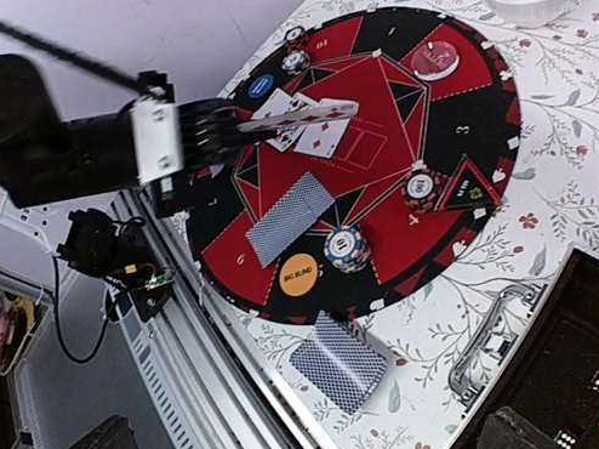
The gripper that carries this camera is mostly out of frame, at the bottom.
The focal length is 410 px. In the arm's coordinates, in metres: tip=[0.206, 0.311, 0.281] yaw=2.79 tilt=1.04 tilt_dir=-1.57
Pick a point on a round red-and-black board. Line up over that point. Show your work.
Round red-and-black board: at (454, 123)
Where the gripper would land: (472, 425)
Error right in the picture: about 0.034 m (as if seen from straight overhead; perspective puts the point's pixel left of the landing spot)
Error up in the picture: about 0.303 m
Picture right, in the arm's axes = (cos(yaw), sin(yaw)) = (cos(2.79), sin(2.79)) = (-0.939, 0.344)
Picture up, in the arm's axes = (-sin(yaw), cos(yaw)) = (-0.344, -0.939)
Move = error right * picture right + error up * picture up = 0.034 * (-0.939, 0.344) + 0.303 * (-0.344, -0.939) = (-0.136, -0.273) m
New position = tip + move = (0.206, 0.311) + (-0.136, -0.273) = (0.070, 0.038) m
Distance to move = sqrt((-0.136)^2 + (-0.273)^2) = 0.305 m
Lined up to begin with (within 0.02 m)? 0.305 >= 0.02, so no
